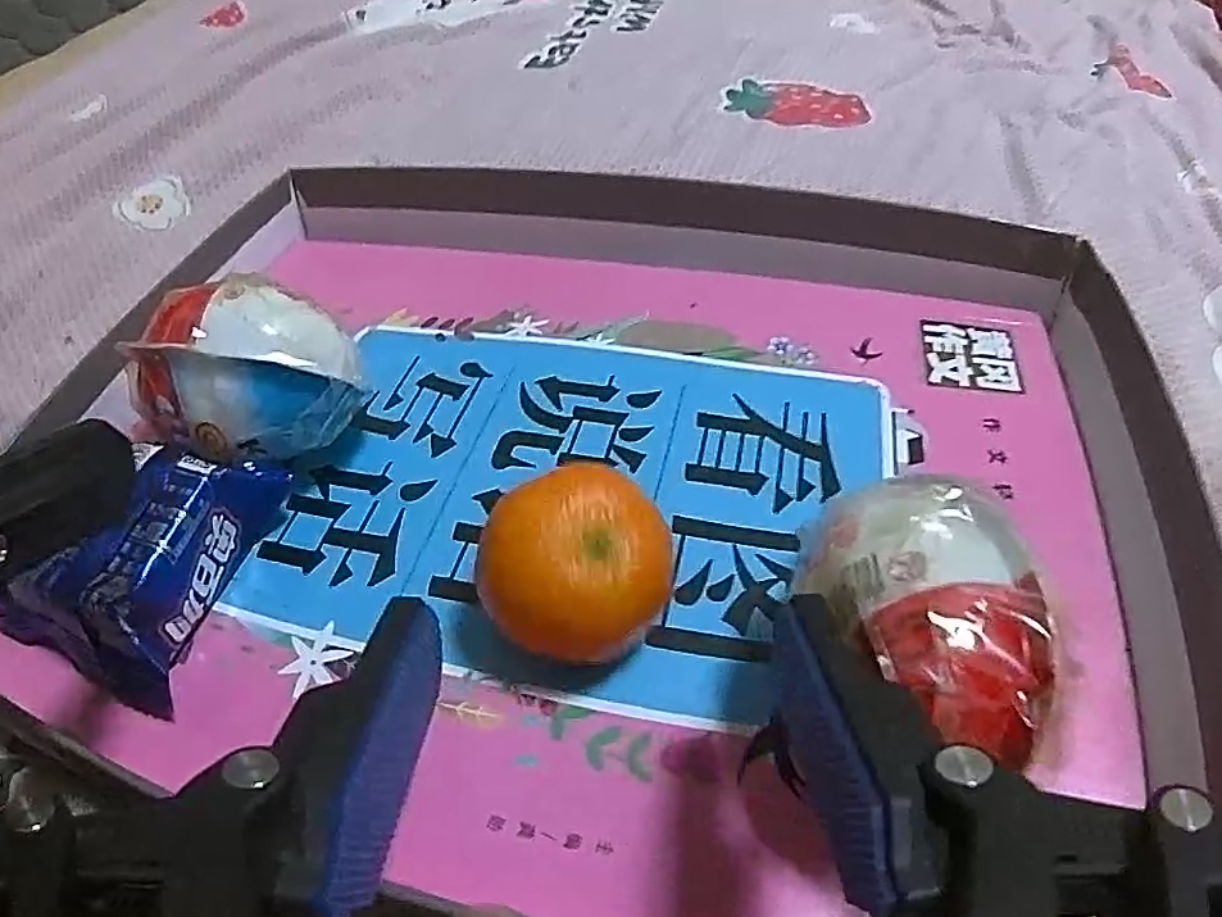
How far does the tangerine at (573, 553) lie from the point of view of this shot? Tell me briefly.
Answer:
From the lens, the tangerine at (573, 553) is about 5.8 inches away.
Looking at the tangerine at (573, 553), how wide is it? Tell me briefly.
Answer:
The tangerine at (573, 553) measures 1.5 inches across.
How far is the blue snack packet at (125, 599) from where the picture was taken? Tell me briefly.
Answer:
The blue snack packet at (125, 599) lies at roughly 5.6 inches from the camera.
